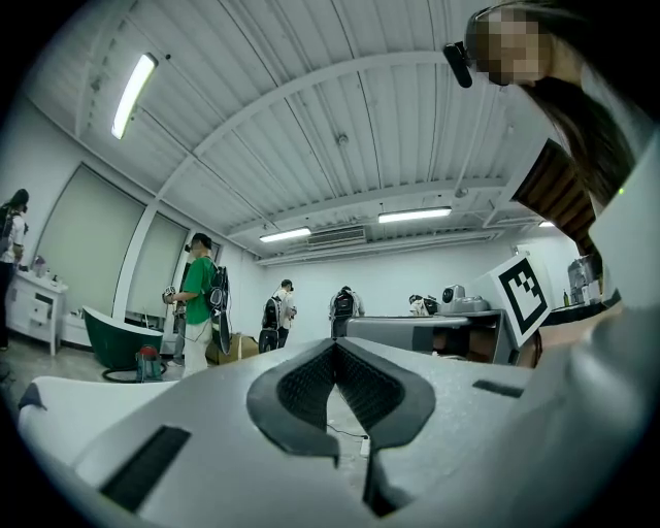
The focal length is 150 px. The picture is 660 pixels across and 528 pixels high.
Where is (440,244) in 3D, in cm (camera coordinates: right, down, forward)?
(261.4, -43.9, 327.7)

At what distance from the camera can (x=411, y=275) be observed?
11.167 feet

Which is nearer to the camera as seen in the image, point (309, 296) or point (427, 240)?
point (427, 240)

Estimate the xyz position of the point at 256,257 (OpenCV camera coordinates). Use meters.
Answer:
(-2.299, -0.180, 4.469)

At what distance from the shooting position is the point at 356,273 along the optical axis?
12.555 feet

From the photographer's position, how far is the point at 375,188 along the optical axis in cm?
228.6

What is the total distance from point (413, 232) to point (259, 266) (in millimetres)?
4383

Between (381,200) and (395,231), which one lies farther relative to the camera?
(395,231)

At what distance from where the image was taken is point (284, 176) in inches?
81.92

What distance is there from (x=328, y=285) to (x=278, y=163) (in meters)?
2.93

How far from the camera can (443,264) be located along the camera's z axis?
321.2 centimetres

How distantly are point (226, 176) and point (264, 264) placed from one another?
2904mm

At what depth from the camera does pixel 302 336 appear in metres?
3.75

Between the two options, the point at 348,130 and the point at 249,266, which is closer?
the point at 348,130

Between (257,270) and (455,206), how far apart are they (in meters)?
5.20

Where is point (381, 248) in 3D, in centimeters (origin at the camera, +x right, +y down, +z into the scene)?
(109.7, -33.8, 336.4)

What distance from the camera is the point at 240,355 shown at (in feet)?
7.17

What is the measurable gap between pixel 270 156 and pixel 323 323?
140.31 inches

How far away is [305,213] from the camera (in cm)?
263.5

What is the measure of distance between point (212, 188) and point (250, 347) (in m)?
2.87

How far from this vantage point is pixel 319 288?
4.01 m

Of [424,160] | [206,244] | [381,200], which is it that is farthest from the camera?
[381,200]

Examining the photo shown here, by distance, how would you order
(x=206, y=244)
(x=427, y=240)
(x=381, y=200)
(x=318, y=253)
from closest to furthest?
(x=206, y=244) → (x=381, y=200) → (x=427, y=240) → (x=318, y=253)
